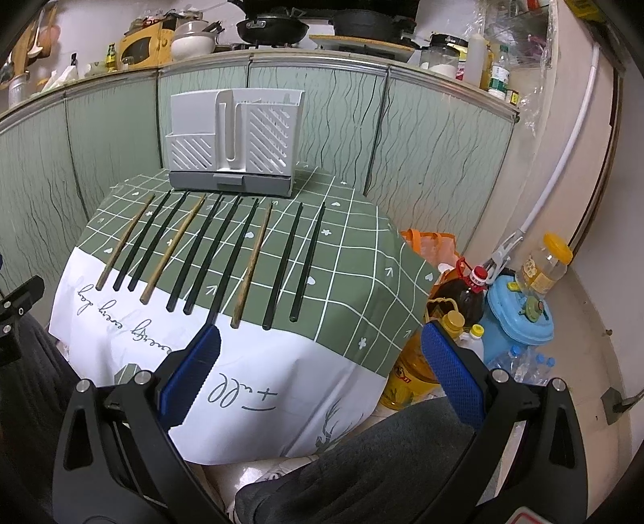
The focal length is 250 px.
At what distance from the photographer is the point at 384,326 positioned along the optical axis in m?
0.30

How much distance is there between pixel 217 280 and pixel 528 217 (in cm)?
78.0

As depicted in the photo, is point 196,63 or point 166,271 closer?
point 166,271

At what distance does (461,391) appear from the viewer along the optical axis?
67 mm

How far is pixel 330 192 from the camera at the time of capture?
0.46 meters

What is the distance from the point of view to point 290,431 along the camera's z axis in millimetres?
216

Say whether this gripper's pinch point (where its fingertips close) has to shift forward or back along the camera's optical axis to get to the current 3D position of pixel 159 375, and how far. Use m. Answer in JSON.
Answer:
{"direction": "back", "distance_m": 0.065}

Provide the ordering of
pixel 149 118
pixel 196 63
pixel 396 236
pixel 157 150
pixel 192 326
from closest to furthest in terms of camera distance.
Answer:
pixel 192 326 < pixel 396 236 < pixel 196 63 < pixel 149 118 < pixel 157 150

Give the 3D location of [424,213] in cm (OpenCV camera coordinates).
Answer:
(36.5, -15.4, 79.6)

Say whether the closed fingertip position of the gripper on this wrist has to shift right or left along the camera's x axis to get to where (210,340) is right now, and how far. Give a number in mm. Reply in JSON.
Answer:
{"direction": "left", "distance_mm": 49}

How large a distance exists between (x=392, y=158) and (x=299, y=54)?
1.486ft

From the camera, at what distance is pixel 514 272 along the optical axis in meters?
0.63

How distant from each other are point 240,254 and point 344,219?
0.17m

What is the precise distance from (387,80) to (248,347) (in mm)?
745

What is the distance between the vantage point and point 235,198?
0.40 metres

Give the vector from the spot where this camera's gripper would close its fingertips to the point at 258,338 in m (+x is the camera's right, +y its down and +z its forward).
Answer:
(-0.057, 0.037, 0.082)

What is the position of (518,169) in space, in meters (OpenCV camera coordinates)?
(0.599, -0.266, 0.530)

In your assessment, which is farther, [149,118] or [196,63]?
[149,118]

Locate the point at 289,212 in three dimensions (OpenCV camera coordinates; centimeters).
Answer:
(-4.8, -7.1, 38.3)

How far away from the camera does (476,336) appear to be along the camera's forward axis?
49.7 centimetres

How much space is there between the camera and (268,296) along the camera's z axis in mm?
251

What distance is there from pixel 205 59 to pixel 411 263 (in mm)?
938

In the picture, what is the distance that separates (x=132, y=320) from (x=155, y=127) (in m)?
1.00

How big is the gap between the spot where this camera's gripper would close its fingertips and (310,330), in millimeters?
103

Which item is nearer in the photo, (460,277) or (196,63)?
(460,277)

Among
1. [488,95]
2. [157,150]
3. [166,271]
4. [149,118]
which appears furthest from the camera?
[157,150]

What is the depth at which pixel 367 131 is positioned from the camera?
2.257 feet
